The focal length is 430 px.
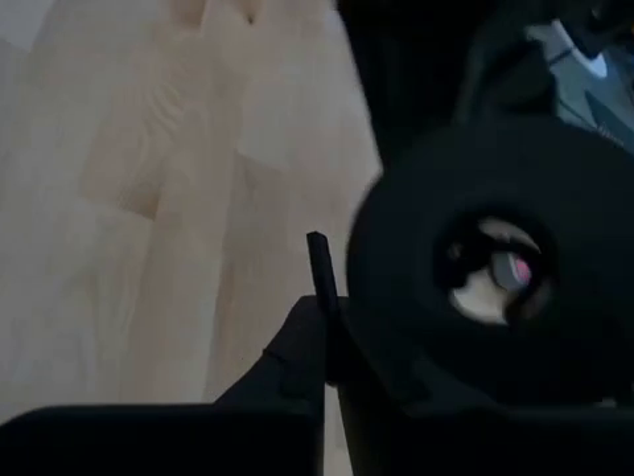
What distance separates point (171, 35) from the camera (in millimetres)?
288

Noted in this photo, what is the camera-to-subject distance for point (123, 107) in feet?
0.805

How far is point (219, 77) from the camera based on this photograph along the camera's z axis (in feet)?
0.988

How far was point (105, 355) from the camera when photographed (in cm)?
19.4

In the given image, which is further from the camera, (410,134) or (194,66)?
(194,66)

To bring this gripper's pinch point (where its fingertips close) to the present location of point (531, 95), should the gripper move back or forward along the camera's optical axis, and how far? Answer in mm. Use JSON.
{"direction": "forward", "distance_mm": 55}

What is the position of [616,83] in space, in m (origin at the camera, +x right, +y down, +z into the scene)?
(3.150, -1.627, 4.709)

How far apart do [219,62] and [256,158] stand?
7.8cm

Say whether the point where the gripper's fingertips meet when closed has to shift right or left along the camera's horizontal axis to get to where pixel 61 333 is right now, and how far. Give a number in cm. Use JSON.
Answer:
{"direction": "left", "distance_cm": 11.9}

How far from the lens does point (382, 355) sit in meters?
0.073

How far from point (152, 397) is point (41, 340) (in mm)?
57

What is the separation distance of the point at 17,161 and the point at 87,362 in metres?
0.104

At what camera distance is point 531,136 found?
0.105 meters

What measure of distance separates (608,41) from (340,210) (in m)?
1.823

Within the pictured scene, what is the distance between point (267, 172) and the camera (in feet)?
0.971

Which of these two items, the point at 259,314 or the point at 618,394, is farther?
the point at 259,314

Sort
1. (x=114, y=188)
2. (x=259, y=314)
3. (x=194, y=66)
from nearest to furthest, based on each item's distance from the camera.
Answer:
(x=114, y=188), (x=259, y=314), (x=194, y=66)

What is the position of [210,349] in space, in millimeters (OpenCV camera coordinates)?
(-57, 60, 227)

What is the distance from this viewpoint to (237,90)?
306 mm

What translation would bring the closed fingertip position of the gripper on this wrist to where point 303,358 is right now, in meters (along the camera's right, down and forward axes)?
(-0.006, 0.001, -0.039)

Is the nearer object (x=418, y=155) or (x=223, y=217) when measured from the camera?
(x=418, y=155)

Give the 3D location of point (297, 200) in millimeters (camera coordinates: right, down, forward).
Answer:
(-14, -27, 304)

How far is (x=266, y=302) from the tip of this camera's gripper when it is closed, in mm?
154

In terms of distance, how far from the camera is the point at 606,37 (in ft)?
5.364

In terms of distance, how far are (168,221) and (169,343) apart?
68mm

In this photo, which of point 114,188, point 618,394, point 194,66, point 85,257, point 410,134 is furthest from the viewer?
point 194,66

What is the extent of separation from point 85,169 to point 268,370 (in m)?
0.199
